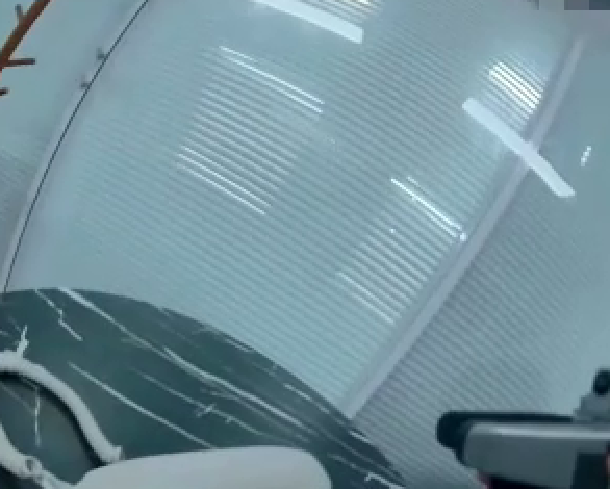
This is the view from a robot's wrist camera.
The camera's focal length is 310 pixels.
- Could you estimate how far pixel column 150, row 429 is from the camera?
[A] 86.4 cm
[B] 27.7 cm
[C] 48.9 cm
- B
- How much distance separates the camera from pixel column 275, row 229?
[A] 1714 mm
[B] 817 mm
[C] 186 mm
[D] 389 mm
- B
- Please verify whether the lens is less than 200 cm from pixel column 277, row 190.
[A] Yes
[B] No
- A
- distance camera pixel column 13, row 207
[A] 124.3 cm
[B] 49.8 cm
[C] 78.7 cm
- C
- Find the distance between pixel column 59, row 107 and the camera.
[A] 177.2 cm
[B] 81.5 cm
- B
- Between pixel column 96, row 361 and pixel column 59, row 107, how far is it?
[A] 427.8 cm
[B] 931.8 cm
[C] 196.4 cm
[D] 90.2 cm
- D
